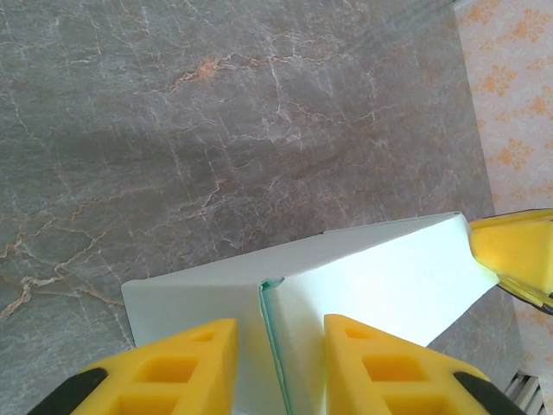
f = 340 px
Point to the box. Write "not visible" for anything that's not in the picture.
Answer:
(380,277)
